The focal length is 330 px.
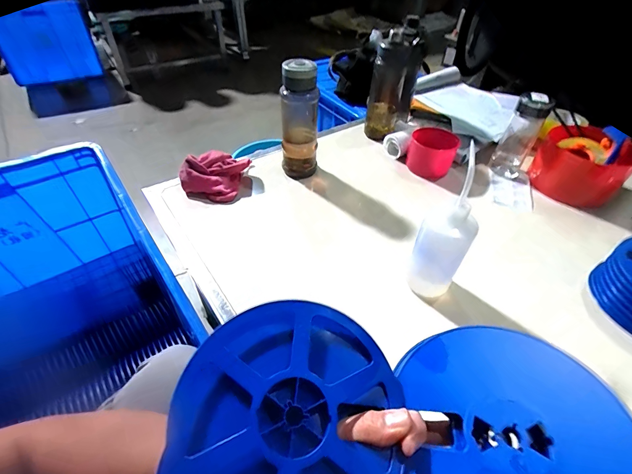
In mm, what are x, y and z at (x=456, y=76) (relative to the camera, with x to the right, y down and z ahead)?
(411, -468, 950)

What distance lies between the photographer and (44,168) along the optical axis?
716mm

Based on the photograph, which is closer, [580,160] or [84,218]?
[580,160]

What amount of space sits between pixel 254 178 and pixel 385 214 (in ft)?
0.965

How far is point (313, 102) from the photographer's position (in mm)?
640

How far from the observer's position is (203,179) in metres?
0.653

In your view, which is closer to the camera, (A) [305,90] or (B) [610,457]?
(B) [610,457]

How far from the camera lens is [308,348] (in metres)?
0.270

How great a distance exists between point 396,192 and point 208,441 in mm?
706

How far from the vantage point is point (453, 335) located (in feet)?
0.973

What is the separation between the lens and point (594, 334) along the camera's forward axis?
1.566 ft

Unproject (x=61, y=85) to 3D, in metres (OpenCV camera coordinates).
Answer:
(-1.570, -0.936, 2.013)

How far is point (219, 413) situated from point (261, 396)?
31 millimetres

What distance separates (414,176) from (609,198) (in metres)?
0.398

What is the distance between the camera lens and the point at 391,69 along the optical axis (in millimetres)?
763

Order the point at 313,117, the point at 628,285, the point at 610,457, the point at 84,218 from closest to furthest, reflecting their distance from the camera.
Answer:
the point at 610,457, the point at 628,285, the point at 313,117, the point at 84,218

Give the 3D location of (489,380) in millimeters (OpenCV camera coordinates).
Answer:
(144, 119, 270)

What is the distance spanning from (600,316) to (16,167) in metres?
1.117

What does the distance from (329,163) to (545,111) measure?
1.533 feet

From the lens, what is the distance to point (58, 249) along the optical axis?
0.901 meters

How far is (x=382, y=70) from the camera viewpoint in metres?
0.763

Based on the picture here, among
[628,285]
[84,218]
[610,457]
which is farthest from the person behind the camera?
[84,218]

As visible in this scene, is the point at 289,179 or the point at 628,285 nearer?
the point at 628,285
